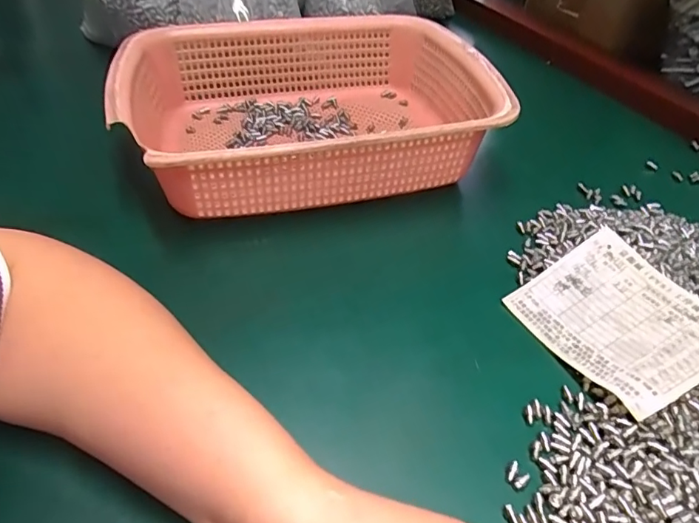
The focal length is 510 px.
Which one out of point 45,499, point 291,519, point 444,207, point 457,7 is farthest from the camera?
point 457,7

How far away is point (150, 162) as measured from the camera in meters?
0.321

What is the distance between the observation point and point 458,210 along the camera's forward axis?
42.2 centimetres

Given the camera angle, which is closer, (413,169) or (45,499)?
(45,499)

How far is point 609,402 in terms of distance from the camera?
0.281 metres

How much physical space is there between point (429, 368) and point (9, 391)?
0.711 ft

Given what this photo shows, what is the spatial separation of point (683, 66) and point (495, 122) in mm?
337

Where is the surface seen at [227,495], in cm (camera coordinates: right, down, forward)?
(-4.6, 8.8, 19.1)

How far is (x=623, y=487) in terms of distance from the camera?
0.246 meters

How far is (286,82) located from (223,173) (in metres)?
0.209

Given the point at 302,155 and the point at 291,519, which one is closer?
the point at 291,519

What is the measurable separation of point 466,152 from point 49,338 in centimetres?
29.9

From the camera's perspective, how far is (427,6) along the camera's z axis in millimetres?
648

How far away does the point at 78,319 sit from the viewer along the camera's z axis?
237 millimetres

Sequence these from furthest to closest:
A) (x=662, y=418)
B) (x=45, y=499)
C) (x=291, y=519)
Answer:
(x=662, y=418) > (x=45, y=499) > (x=291, y=519)

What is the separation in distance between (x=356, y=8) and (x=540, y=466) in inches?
18.71

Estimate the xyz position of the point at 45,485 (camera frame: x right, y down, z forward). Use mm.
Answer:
(-147, 108, 245)

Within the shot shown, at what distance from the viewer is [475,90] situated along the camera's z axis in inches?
16.27

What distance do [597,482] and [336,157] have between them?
0.246m

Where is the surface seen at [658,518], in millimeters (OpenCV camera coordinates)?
(143, 119, 234)

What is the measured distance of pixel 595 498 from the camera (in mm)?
242

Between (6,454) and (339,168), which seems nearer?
(6,454)

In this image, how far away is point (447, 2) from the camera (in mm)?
669
